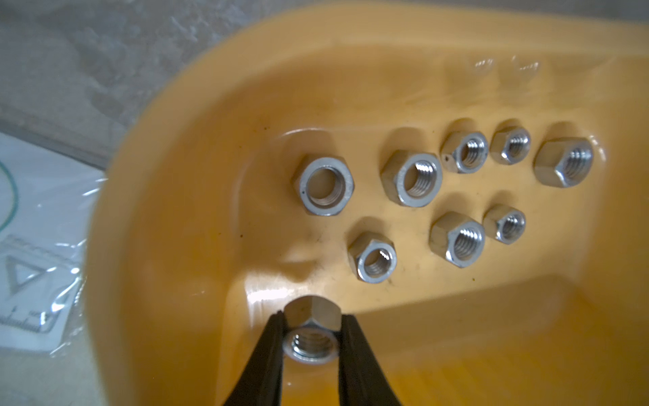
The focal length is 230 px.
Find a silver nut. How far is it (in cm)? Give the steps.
Location: (456, 241)
Endpoints: (433, 224), (481, 252)
Apparent span = sqrt((481 - 433)**2 + (252 - 224)**2) = 56 px
Actual span ~ 2.9 cm
Depth = focal length * actual span / apparent span = 230 * 2.9 / 56 = 11.9 cm
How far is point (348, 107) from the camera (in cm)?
9.4
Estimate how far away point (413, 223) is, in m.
0.116
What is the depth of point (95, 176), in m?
0.081
